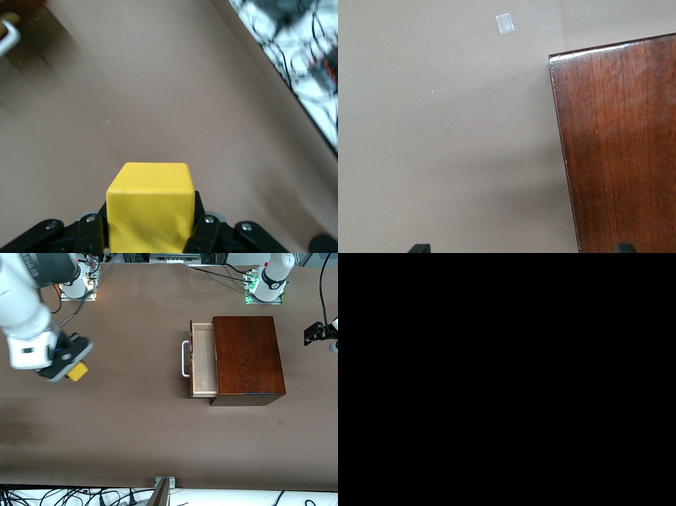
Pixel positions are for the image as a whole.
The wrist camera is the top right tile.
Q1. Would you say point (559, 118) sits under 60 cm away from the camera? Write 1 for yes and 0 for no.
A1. 1

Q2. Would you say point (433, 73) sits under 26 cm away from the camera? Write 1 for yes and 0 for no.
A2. 0

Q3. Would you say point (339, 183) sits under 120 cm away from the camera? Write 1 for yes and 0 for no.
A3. 1

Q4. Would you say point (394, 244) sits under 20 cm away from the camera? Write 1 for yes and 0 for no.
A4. 0

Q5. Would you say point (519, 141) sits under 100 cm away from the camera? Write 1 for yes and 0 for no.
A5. 1

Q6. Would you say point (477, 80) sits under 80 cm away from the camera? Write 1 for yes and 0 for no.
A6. 1

